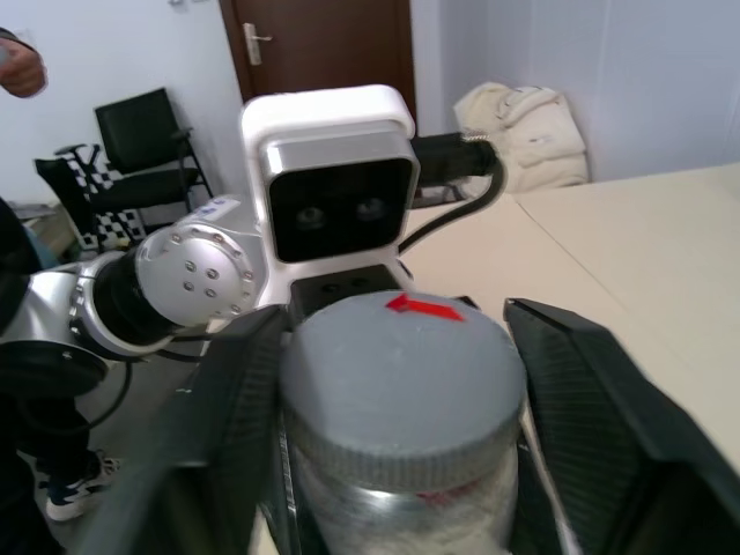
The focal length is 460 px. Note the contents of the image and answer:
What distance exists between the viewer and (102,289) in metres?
0.27

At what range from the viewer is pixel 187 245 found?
0.798 ft

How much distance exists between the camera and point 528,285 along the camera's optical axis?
472mm

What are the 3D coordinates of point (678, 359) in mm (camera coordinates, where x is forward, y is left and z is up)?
(360, -251, -66)

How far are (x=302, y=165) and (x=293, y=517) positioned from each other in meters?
0.08

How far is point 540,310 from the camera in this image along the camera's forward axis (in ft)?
0.29

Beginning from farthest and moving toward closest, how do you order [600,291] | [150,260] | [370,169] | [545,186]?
[545,186] → [600,291] → [150,260] → [370,169]

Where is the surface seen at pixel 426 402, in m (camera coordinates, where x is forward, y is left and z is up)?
(0.075, -0.010, -0.021)

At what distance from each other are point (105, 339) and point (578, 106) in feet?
3.52

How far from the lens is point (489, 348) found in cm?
8.5

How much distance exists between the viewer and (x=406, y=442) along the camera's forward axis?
6.9 cm

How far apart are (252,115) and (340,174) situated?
2.8cm

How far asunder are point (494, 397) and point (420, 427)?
0.01 metres

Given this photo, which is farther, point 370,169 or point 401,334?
point 370,169

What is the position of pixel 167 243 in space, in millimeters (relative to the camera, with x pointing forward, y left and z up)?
(250, 108, 18)

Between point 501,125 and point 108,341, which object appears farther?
point 501,125

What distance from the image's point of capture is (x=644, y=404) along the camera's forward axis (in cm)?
6.2

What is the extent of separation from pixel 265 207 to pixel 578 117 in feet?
3.60

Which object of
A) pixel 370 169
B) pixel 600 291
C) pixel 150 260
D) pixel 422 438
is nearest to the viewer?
pixel 422 438

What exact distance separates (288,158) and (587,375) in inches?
3.37

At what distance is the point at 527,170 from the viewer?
3.288 feet

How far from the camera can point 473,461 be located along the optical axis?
0.233 ft

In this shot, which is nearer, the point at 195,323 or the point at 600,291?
the point at 195,323
